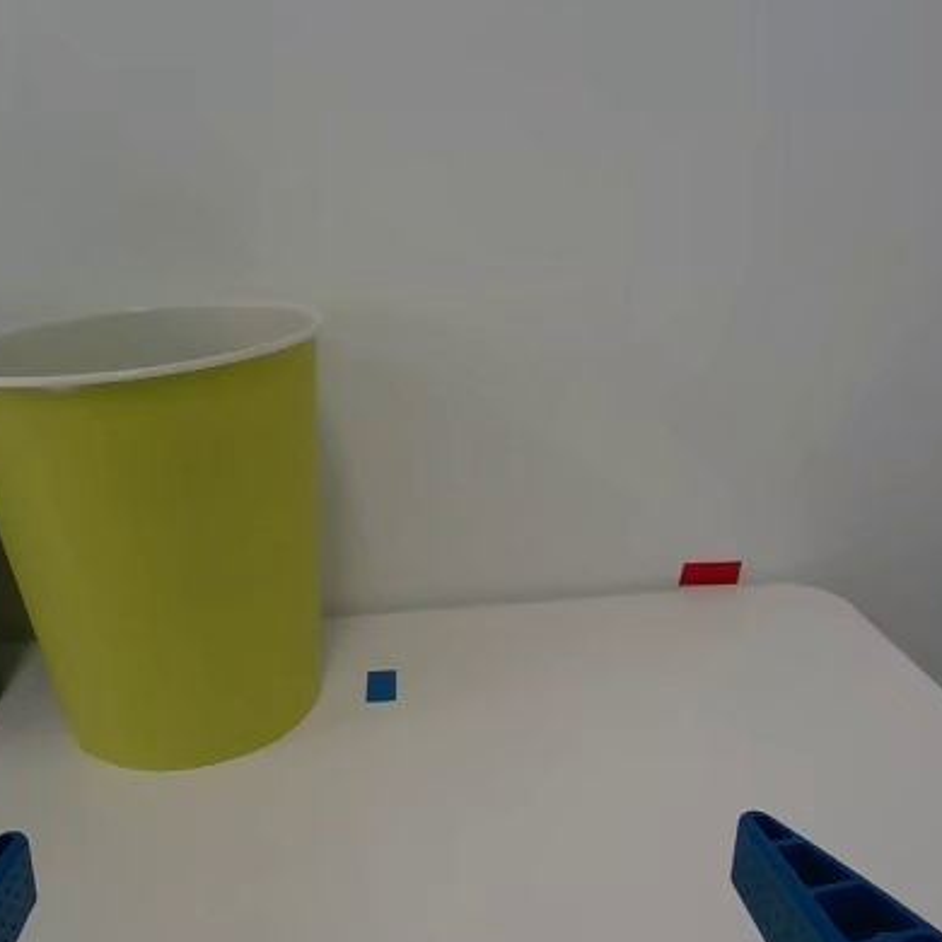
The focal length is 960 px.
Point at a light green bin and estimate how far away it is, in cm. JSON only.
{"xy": [160, 539], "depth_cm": 46.5}
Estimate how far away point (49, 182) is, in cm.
57.2
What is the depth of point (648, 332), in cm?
62.4
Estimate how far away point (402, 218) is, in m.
0.59
